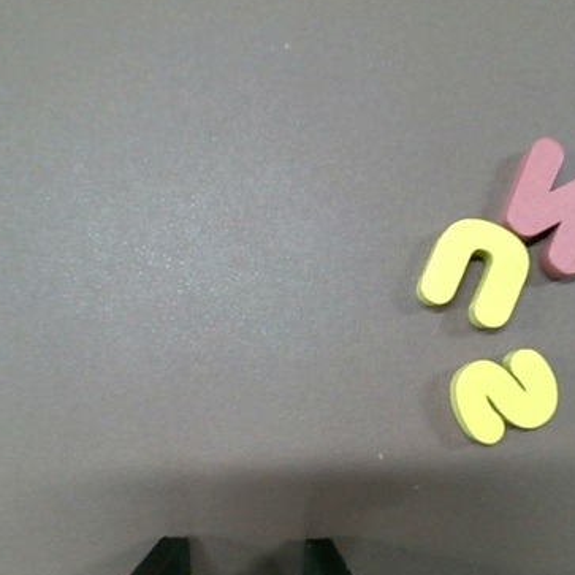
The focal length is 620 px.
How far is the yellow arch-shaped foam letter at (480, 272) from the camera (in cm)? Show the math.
Actual size ≈ 2.3 cm
Edge pixels: (433, 252), (520, 290)
Apparent size = sqrt((520 - 433)^2 + (290 - 252)^2) = 95 px
Depth = focal length * actual size / apparent size = 620 * 2.3 / 95 = 15.0 cm
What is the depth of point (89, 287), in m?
0.160
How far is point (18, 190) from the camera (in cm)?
16.2
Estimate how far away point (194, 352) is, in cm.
15.9
